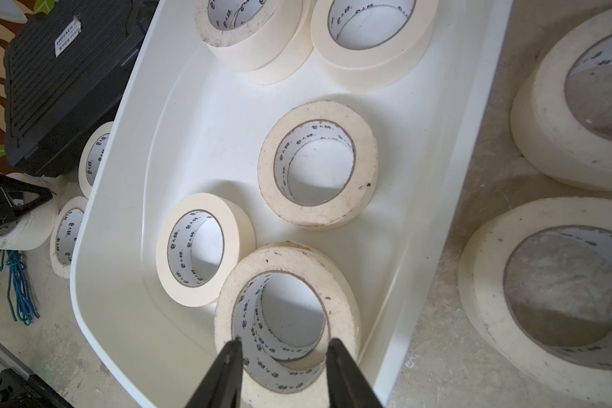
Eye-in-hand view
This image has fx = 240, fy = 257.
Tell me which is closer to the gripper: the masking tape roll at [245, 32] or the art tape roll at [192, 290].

The art tape roll.

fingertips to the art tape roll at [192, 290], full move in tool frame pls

9.6 cm left / 9.6 cm down / 13.6 cm forward.

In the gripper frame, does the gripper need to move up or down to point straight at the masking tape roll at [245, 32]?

Up.

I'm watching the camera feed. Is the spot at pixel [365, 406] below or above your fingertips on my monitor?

Below.

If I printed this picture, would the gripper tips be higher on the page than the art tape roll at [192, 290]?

No.

